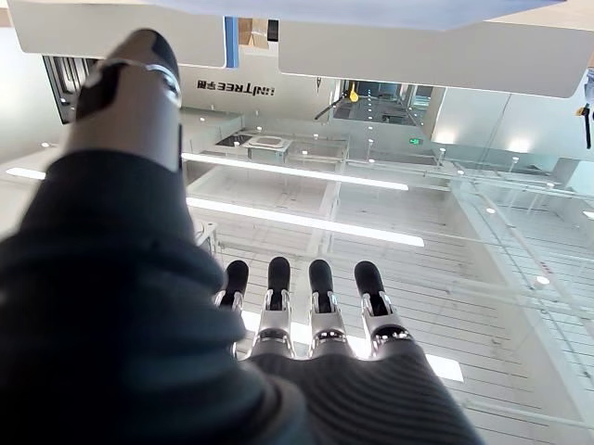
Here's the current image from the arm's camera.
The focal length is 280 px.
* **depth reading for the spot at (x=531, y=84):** 96 cm
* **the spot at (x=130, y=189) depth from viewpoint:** 5 cm
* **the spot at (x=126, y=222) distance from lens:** 5 cm
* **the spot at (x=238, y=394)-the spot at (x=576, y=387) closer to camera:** the spot at (x=238, y=394)
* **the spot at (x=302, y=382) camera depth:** 6 cm
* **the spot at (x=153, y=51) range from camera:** 6 cm
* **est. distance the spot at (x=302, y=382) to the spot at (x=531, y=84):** 131 cm
